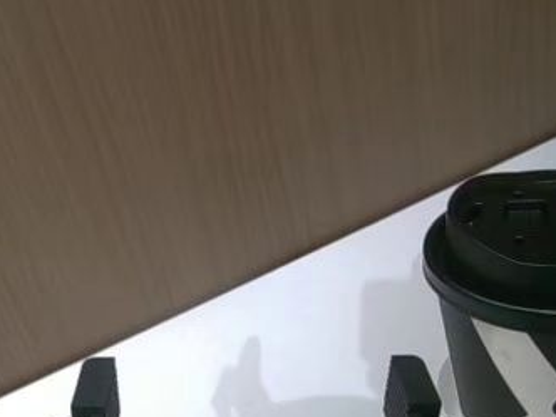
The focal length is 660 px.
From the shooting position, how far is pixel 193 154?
39.0 centimetres

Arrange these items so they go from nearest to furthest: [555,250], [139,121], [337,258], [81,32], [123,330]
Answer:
[555,250] < [81,32] < [139,121] < [123,330] < [337,258]

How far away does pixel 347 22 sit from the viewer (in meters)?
0.415

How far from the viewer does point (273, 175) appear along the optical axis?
0.425m

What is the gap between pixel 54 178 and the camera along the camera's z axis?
0.350 metres

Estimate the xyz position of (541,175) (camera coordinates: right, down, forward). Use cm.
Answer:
(10.3, -1.3, 26.8)

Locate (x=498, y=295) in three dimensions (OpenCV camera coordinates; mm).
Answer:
(73, 29, 224)

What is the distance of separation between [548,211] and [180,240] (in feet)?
0.740

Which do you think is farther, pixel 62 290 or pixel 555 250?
pixel 62 290

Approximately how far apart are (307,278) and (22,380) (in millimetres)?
188

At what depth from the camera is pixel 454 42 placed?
46.7 cm

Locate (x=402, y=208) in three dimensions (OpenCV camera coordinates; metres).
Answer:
(0.092, 0.000, 0.498)

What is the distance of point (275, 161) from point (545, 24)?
0.240 metres

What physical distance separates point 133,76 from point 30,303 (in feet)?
0.463

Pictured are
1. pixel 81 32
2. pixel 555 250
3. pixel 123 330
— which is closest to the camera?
pixel 555 250

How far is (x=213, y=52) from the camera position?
37.5 centimetres

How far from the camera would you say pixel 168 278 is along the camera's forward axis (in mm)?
409

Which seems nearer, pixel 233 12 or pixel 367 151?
pixel 233 12

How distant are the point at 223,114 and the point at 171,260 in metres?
0.095

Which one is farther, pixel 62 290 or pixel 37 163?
pixel 62 290

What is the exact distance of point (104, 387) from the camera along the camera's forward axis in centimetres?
16.3

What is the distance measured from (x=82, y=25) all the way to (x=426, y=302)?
0.799ft

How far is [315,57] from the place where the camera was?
412 mm
